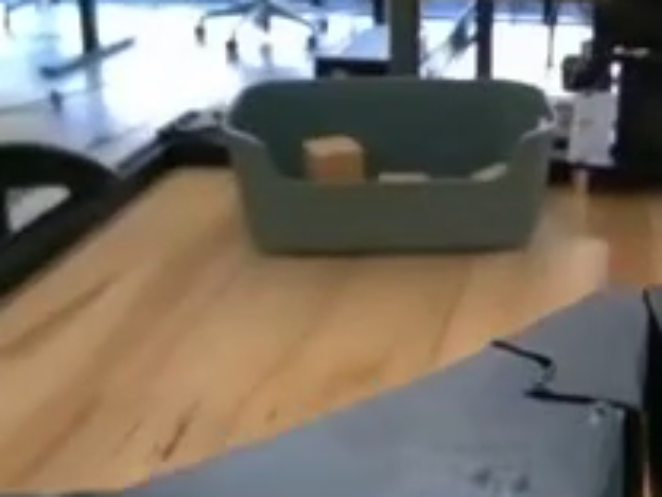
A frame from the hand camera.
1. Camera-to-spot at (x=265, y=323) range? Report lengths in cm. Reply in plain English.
About 56.7 cm from the camera.
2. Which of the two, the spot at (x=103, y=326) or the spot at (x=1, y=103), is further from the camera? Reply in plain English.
The spot at (x=1, y=103) is the farther one.
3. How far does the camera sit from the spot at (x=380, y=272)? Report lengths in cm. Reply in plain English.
Roughly 62.1 cm.
